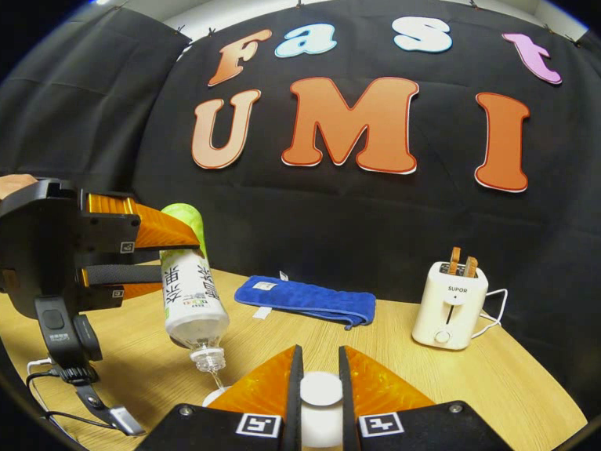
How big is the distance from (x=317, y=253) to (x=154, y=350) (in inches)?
17.73

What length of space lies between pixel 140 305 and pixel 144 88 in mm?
1082

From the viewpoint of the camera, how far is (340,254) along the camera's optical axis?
0.601 metres

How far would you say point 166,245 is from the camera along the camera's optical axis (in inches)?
8.06

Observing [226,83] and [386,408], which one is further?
[226,83]

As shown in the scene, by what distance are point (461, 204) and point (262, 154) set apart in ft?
1.711

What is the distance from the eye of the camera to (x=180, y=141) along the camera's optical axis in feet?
2.625

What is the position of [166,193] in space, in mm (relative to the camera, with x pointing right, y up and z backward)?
(-498, 140, -828)

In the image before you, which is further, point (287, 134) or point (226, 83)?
point (226, 83)

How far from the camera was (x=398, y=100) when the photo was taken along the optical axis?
0.503 meters

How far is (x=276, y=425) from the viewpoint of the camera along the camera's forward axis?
0.060 metres

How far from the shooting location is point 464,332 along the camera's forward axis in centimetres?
31.1

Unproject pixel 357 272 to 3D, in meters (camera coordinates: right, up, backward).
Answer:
(0.140, -0.131, -0.592)

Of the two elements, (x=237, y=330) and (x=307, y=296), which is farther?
(x=307, y=296)

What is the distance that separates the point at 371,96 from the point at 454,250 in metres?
0.456

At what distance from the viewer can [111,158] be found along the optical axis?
78.6 centimetres

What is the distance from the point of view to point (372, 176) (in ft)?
1.786

